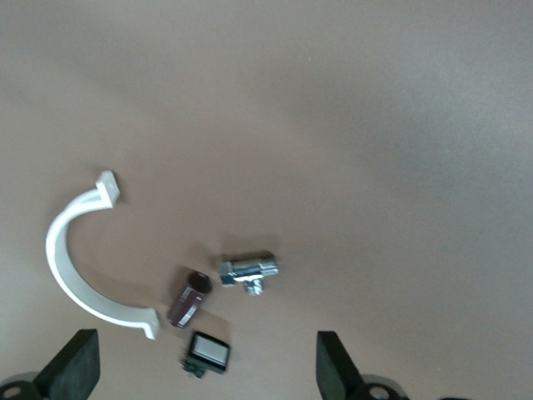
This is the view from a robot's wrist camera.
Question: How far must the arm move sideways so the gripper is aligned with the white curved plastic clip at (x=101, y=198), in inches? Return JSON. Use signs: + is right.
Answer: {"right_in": -4.3}

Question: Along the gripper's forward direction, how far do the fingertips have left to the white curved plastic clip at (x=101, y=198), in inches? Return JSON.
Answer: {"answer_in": 7.1}

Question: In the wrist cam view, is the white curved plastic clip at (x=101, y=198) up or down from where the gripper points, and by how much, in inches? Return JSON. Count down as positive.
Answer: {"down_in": -2.3}

